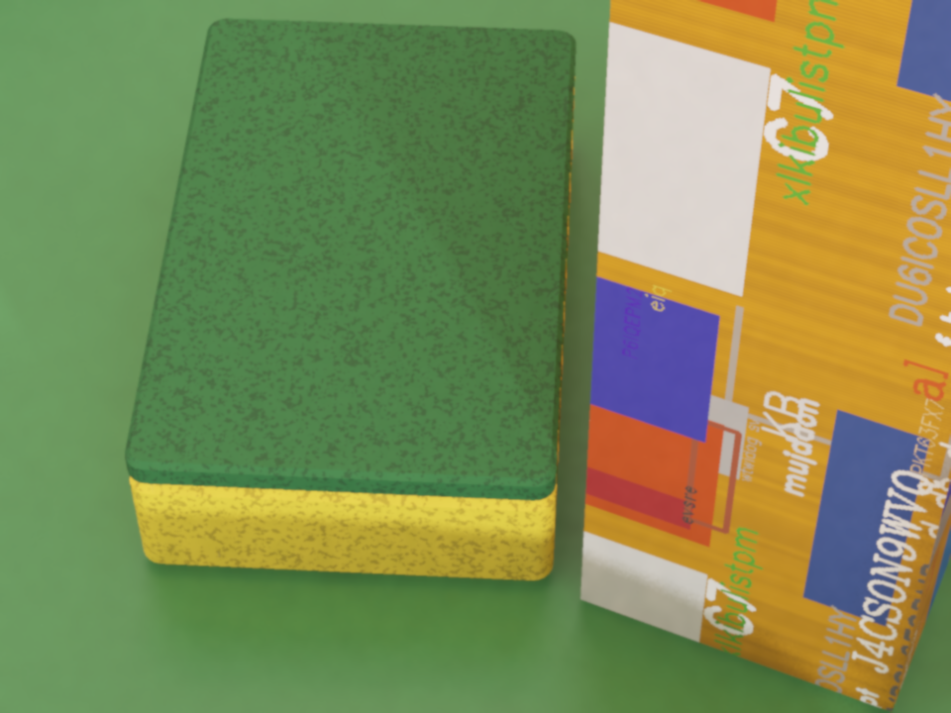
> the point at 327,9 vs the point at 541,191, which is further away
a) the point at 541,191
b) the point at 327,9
b
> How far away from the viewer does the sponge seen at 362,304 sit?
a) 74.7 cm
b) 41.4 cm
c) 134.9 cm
b
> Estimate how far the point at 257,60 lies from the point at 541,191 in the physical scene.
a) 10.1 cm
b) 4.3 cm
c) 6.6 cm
c
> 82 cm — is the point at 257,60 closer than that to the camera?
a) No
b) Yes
b
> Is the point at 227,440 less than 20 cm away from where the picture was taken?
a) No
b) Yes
a
